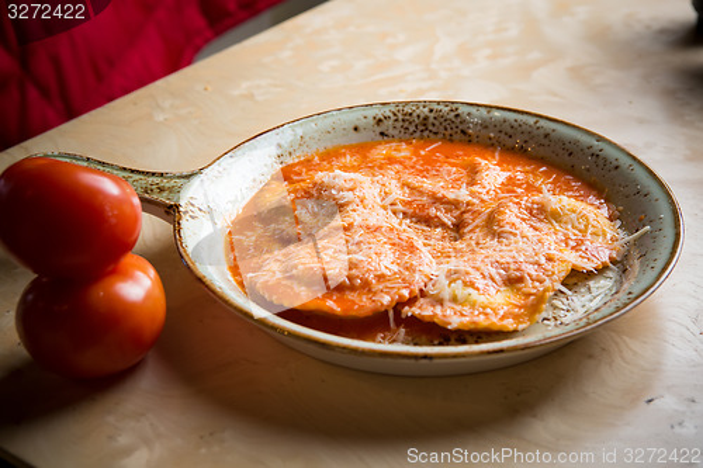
At full length, the red tomato at (93, 319) measures close to 5.5 centimetres.
In this photo, of the red tomato at (93, 319) and the pan handle at (141, 182), the more distant one is the pan handle.
